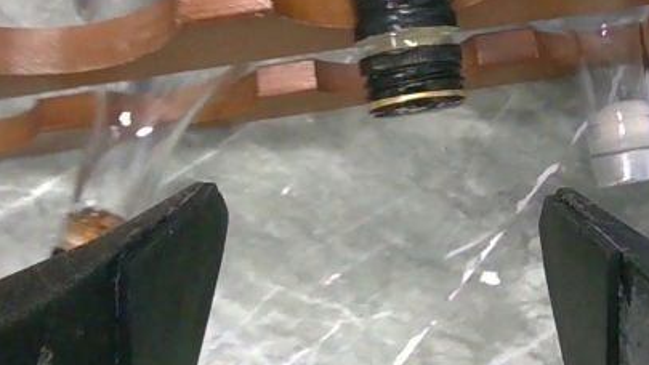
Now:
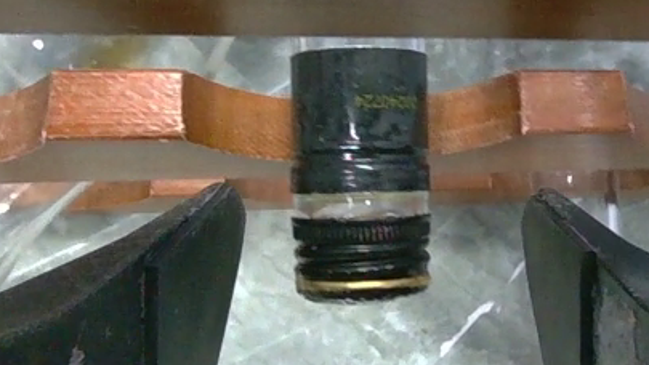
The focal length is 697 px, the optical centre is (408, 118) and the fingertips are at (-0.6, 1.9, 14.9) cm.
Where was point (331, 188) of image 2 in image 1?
[381, 30]
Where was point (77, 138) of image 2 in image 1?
[200, 20]
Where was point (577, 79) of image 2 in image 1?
out of view
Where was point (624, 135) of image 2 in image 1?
out of view
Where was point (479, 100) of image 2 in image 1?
out of view
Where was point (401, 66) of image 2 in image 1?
out of view
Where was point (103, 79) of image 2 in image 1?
out of view
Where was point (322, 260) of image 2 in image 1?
[381, 84]
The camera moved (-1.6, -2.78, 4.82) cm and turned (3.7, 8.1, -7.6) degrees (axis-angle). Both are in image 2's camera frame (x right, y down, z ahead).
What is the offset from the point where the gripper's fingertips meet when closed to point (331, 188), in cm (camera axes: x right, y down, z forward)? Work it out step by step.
In image 1: (381, 30)
Lens distortion: small
Corrected for the turn = (381, 30) rotated by (-3.7, -8.1, 7.6) degrees = (291, 65)
Disparity in y = 65 - 188 = -123 px
Pixels from centre = 65 - 118 = -53 px
Depth = (focal length × move down - pixels from centre × move ahead) / disparity = (697 × (-2.78) - (-53) × 4.82) / (-123) = (-1937.66 - (-255.46)) / (-123) = -1682.2 / (-123) = 13.7 cm
Right of the camera = (x - centre x) × depth / focal length = (331 - 408) × 13.7 / 697 = -1.5 cm
Down from the camera = (y - centre y) × depth / focal length = (188 - 118) × 13.7 / 697 = 1.4 cm
Offset = (right, down, depth) - fingertips = (-1.5, 1.4, 13.7) - (-0.6, 1.9, 14.9) = (-0.9, -0.5, -1.2) cm
Would closing now pinch that exact spot? maybe
